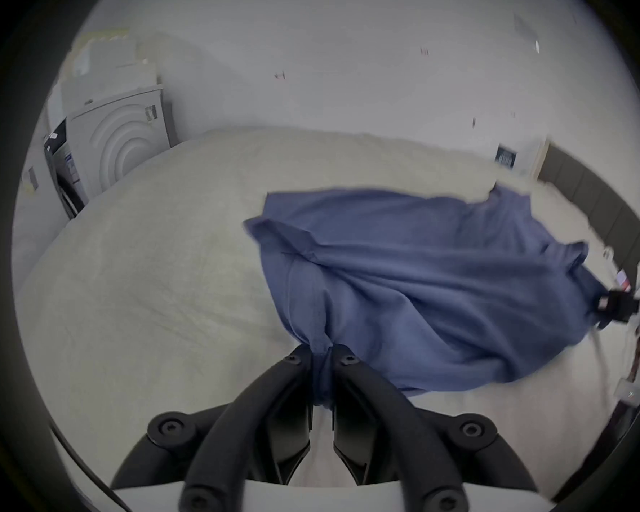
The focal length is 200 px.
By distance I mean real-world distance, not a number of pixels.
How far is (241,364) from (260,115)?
41.11 inches

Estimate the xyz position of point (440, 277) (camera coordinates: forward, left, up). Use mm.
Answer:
(166, -111, -20)

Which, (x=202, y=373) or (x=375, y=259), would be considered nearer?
(x=202, y=373)

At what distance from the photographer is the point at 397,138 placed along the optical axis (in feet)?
2.53

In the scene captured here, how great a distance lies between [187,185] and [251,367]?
0.36m

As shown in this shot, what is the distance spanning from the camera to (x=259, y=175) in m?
0.35

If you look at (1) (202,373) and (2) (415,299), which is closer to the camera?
(1) (202,373)

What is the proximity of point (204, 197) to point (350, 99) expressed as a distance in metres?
0.83

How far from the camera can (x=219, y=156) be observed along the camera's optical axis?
0.46 meters

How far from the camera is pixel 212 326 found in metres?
0.15

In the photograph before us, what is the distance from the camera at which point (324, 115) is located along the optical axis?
80.5 cm

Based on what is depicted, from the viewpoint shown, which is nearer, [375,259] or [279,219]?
[375,259]

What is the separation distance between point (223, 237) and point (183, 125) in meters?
1.11

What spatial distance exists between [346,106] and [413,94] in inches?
12.99

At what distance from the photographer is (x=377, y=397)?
0.06m

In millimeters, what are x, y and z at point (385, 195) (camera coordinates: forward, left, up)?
(292, -100, 93)

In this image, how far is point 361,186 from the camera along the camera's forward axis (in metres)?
0.33

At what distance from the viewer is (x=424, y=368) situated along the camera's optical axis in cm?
11.5

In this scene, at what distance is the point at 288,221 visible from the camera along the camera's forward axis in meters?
0.24

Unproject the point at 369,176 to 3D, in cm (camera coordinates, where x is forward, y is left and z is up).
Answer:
(37.0, -9.6, 15.5)

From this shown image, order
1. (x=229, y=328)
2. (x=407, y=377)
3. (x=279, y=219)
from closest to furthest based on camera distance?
(x=407, y=377)
(x=229, y=328)
(x=279, y=219)

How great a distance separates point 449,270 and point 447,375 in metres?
0.10

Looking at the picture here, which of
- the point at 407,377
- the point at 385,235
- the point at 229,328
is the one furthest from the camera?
the point at 385,235
